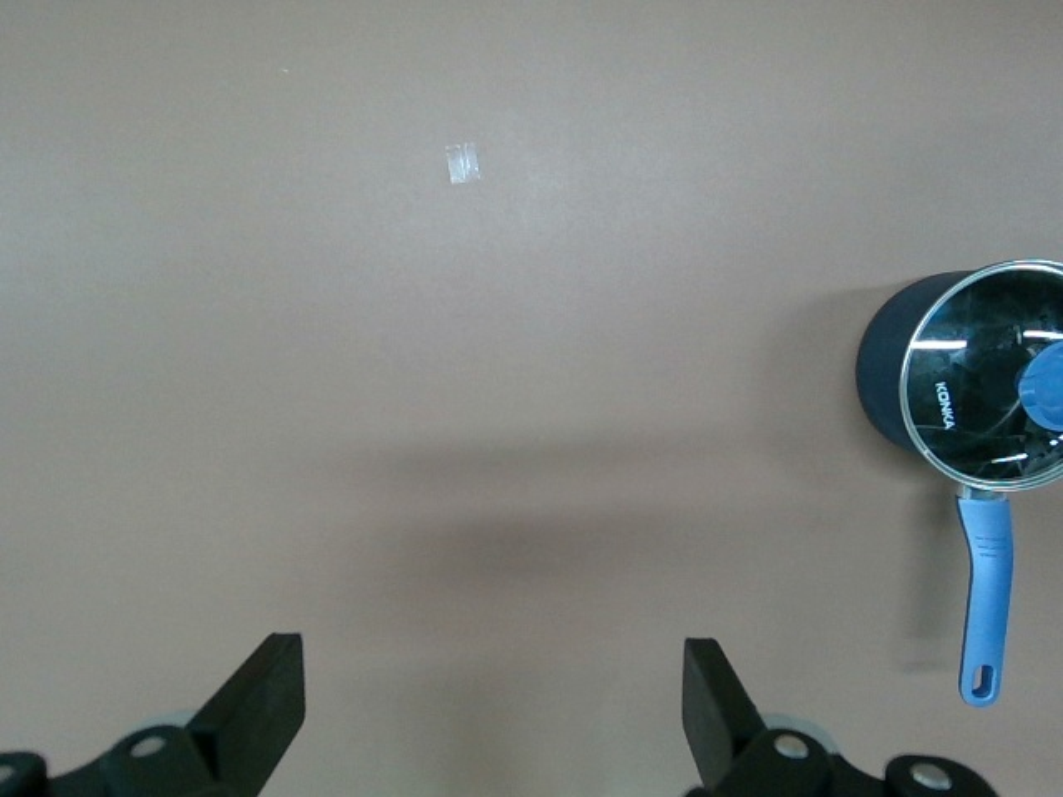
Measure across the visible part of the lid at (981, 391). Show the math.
True size ~ 15.9 cm
Opposite edges: (981, 271), (981, 487)
Apparent size = 487 - 271 = 216 px
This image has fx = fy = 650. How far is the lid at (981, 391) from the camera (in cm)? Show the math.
Depth = focal length * true size / apparent size = 650 * 15.9 / 216 = 47.8 cm
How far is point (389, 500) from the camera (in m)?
0.570
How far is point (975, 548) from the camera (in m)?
0.495
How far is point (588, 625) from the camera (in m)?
0.589
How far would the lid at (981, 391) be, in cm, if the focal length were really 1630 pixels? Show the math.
Depth = focal length * true size / apparent size = 1630 * 15.9 / 216 = 120.0 cm
